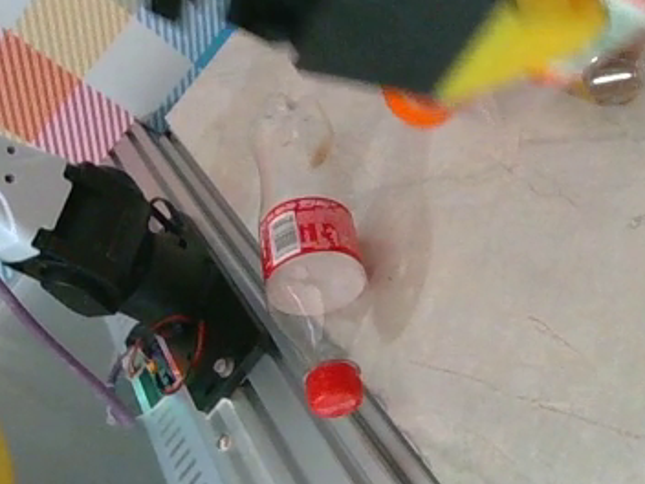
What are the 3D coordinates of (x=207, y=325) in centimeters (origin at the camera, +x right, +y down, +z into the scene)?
(-8.2, 5.9, 52.9)

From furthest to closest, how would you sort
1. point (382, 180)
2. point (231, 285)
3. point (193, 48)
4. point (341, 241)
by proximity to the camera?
point (193, 48)
point (231, 285)
point (382, 180)
point (341, 241)

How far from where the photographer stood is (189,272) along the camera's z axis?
52.9 cm

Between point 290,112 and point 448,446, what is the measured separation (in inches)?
12.40

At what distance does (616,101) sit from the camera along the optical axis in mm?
373

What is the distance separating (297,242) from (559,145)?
162mm

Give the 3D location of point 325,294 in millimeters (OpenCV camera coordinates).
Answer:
(2, 31, 438)

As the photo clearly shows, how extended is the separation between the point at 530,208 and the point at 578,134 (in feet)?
0.164

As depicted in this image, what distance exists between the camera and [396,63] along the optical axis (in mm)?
157

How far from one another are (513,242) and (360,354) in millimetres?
114

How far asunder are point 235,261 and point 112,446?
0.166 meters

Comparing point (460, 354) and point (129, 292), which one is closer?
point (460, 354)

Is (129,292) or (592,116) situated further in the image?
(129,292)

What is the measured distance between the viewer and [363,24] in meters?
0.150

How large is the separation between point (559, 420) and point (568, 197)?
11.9 cm

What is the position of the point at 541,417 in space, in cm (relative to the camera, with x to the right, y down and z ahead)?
(10.4, 8.2, 34.4)

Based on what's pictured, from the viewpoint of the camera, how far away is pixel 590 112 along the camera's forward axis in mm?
397

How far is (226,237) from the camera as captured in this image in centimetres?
58.6

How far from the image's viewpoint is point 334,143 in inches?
21.48

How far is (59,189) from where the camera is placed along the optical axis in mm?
454

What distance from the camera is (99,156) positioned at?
81.2 cm

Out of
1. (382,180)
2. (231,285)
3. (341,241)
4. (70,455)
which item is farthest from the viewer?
(70,455)
